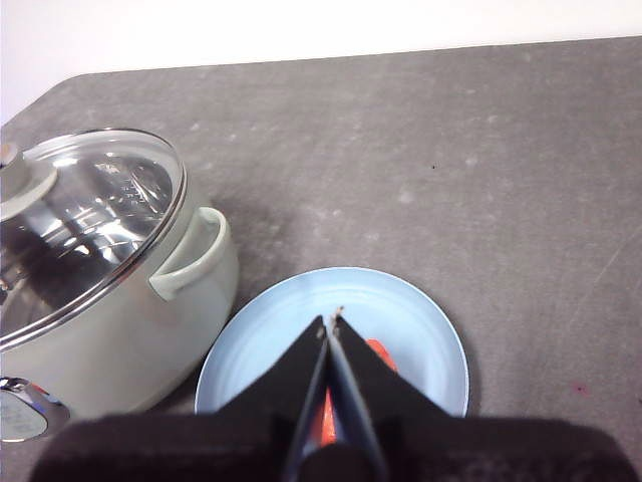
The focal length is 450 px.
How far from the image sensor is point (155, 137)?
15.40 inches

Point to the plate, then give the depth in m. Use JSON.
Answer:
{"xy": [402, 311], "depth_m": 0.373}

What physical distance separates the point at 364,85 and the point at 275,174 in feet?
0.70

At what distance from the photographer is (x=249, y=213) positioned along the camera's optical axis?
0.52 metres

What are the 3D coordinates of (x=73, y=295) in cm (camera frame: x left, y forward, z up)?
(25.2, 44.9, -5.5)

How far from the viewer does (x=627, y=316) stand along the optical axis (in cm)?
34.0

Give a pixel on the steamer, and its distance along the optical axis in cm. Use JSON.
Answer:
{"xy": [100, 290], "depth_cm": 27.9}

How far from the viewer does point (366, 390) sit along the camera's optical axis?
8.7cm

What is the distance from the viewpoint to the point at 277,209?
513 millimetres

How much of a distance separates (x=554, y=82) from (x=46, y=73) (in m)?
0.98

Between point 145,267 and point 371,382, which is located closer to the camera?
point 371,382

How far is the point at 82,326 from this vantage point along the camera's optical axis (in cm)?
27.8

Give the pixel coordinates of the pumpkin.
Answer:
(380, 350)

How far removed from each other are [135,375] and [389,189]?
0.31 m

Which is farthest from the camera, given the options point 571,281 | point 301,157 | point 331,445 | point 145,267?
point 301,157

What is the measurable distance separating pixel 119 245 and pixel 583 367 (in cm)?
42.7

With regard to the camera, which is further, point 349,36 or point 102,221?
point 349,36

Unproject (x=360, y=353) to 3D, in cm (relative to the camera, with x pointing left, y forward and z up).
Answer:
(-0.7, 10.3, -2.6)

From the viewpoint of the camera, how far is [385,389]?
3.45 inches

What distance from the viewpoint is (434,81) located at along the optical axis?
62.8 centimetres
